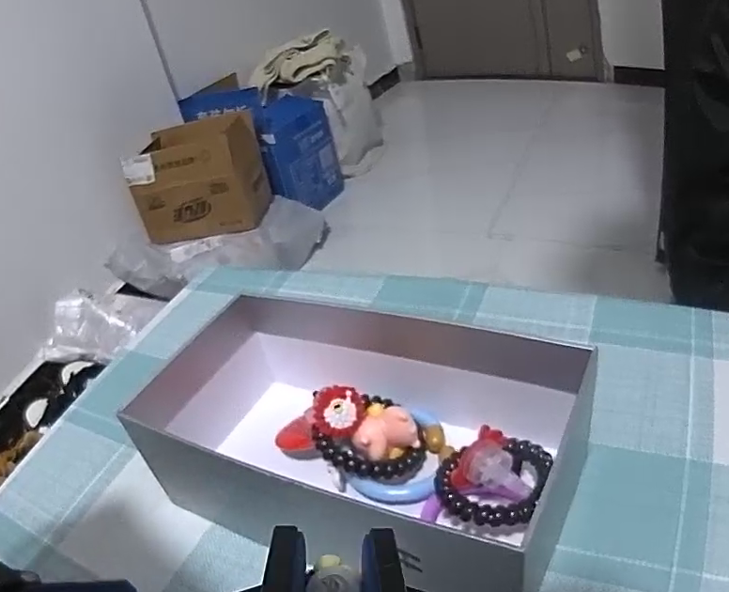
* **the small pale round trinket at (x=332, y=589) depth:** 11.1 cm
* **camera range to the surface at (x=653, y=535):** 20.1 cm
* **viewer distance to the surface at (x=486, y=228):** 130.8 cm
